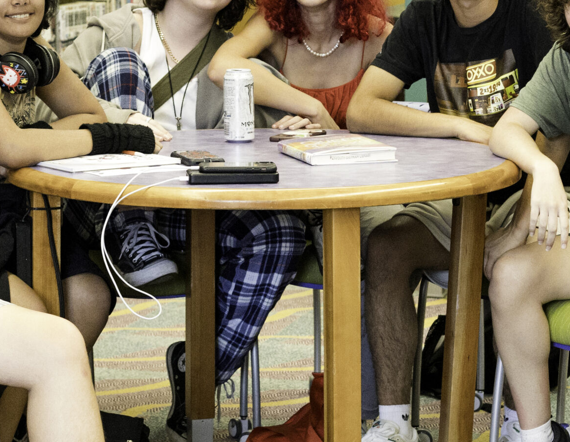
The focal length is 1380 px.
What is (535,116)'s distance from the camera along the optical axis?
276cm

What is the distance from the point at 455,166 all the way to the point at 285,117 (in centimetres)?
68

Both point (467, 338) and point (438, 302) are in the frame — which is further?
point (438, 302)

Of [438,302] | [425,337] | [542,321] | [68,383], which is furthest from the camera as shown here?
[438,302]

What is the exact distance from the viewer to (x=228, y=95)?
9.44 ft

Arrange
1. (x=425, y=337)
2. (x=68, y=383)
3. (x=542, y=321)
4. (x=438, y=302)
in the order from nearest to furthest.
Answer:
(x=68, y=383)
(x=542, y=321)
(x=425, y=337)
(x=438, y=302)

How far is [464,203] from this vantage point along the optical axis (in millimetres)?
2651

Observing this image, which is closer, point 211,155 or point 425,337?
point 211,155

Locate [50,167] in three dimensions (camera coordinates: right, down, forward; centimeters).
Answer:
(-44, -10, 259)

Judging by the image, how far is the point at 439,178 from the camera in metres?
2.43

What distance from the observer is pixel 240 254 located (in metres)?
2.88

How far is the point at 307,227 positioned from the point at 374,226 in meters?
0.15

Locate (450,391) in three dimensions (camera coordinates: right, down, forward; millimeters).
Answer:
(331, 340, 2758)

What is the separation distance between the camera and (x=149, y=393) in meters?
3.55

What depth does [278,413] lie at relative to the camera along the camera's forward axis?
340 centimetres

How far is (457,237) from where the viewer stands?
270cm

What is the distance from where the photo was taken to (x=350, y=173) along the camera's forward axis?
2510mm

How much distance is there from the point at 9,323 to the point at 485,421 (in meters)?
1.45

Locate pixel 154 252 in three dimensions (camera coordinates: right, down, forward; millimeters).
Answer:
(-268, 65, 2854)

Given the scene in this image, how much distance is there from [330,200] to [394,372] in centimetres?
72

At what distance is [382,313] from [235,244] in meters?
0.34

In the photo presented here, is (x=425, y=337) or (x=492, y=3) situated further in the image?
(x=425, y=337)

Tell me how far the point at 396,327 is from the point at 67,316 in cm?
68
